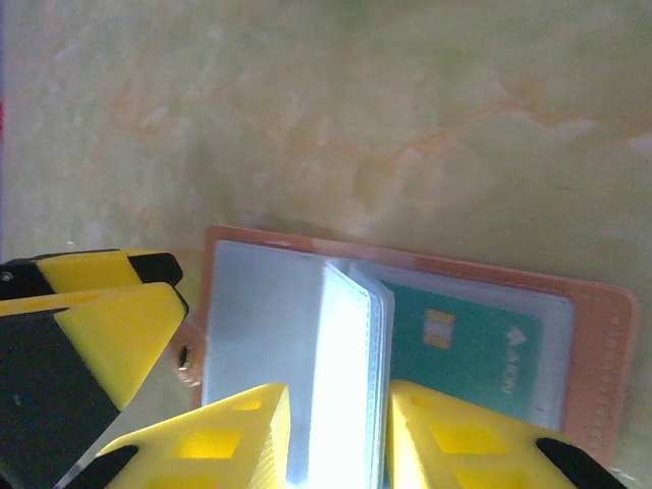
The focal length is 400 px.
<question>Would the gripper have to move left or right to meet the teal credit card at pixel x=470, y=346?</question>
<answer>right</answer>
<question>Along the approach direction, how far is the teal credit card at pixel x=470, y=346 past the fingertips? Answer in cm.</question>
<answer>2.2 centimetres</answer>
